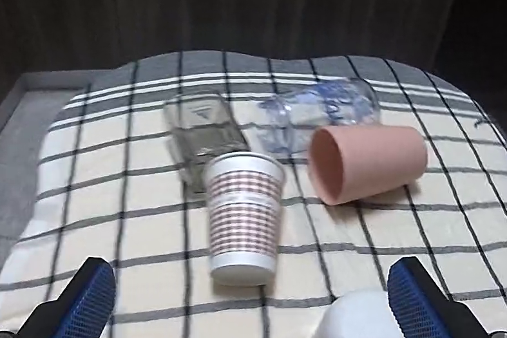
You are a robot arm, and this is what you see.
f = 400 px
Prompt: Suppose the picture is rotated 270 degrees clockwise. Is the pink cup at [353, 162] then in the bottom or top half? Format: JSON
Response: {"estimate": "top"}

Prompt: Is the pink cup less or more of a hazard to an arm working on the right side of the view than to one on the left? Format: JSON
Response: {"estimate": "more"}

